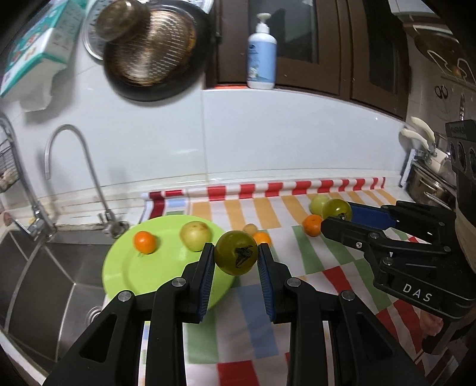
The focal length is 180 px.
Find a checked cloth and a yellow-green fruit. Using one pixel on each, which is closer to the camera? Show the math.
Checked cloth: at (253, 326), depth ~ 19.0 cm
Yellow-green fruit: at (195, 234), depth ~ 26.9 cm
Comparison: 19.0 < 26.9
Answer: checked cloth
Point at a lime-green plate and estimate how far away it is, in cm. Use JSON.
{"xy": [125, 267], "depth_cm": 24.4}
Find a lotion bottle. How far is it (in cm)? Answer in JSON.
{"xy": [262, 56], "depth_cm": 28.0}
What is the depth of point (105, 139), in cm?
31.6
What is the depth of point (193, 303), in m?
0.069
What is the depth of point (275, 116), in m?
0.353
